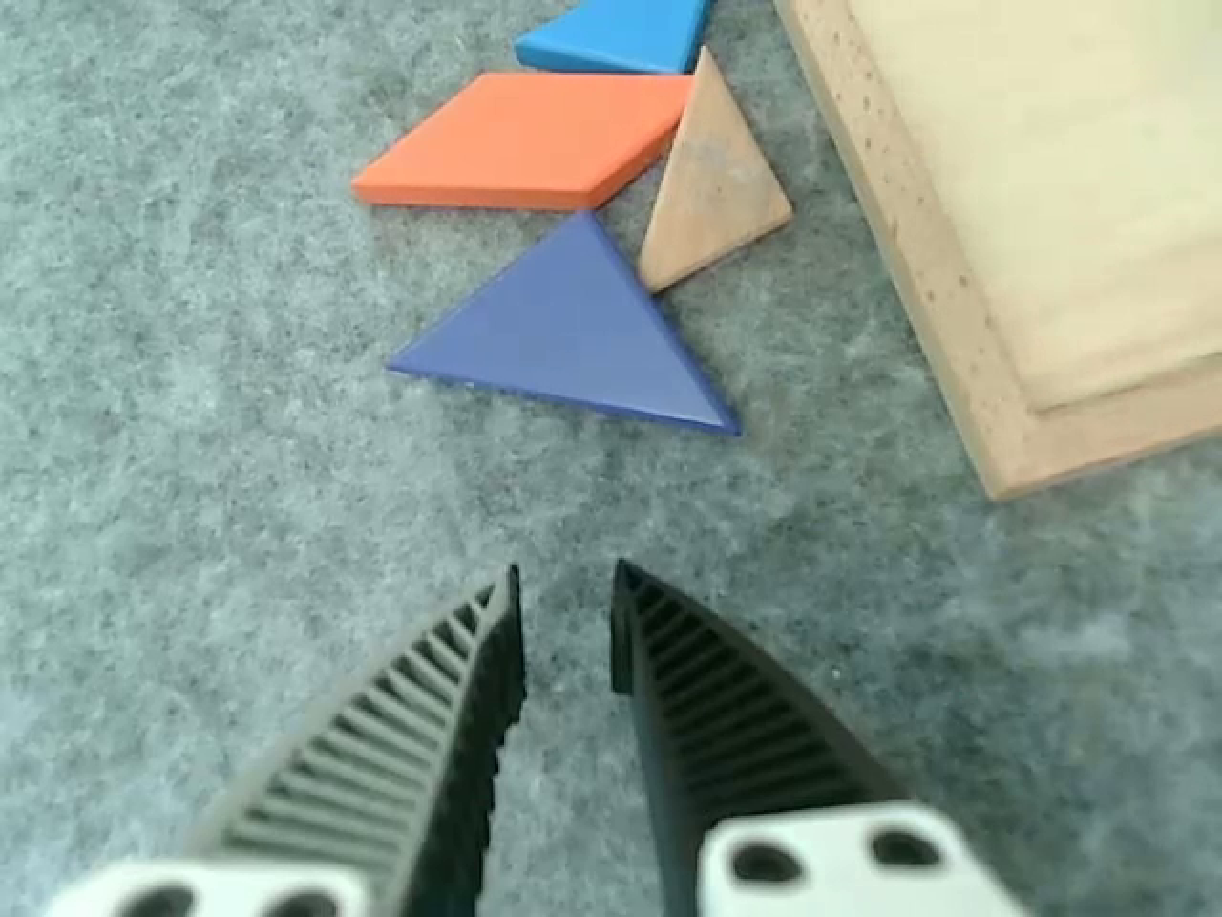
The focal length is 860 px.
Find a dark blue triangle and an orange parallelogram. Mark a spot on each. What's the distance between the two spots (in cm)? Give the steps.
Dark blue triangle: pixel (569, 335), depth ≈ 15.5 cm
Orange parallelogram: pixel (526, 140), depth ≈ 16.9 cm
Gap across the image ≈ 4.1 cm
Depth gap = 16.9 − 15.5 = 1.4 cm
Distance = √(gap across the image² + depth gap²) = √(4.1² + 1.4²) = 4.3 cm
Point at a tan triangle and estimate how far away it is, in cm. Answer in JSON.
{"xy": [711, 182], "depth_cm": 15.8}
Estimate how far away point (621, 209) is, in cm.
17.0
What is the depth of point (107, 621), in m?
0.17
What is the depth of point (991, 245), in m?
0.15
